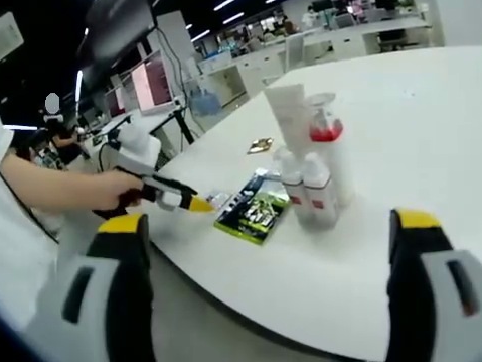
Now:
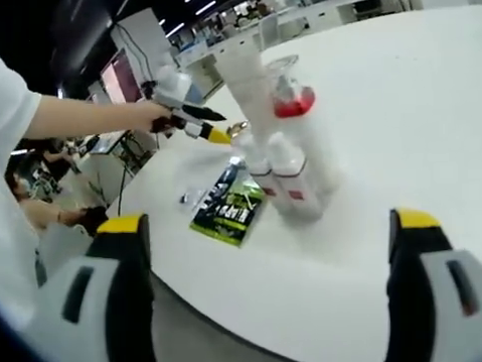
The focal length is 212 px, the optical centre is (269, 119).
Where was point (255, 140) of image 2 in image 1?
[293, 155]
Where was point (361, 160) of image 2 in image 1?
[372, 183]
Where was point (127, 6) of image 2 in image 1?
[157, 6]
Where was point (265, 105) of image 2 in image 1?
[302, 129]
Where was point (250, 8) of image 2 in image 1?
[276, 25]
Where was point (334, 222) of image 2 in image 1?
[345, 231]
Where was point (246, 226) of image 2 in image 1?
[268, 228]
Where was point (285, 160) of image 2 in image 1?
[315, 174]
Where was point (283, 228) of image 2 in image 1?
[301, 232]
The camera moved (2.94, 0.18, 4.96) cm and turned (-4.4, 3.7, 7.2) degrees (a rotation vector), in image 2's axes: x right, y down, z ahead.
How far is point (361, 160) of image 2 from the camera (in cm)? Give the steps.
Same point in image 1: (372, 183)
Lens distortion: too large to triangulate
Depth ≈ 26.2 cm
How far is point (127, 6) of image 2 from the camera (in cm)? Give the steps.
Same point in image 1: (157, 6)
Lens distortion: too large to triangulate
Depth ≈ 341.2 cm
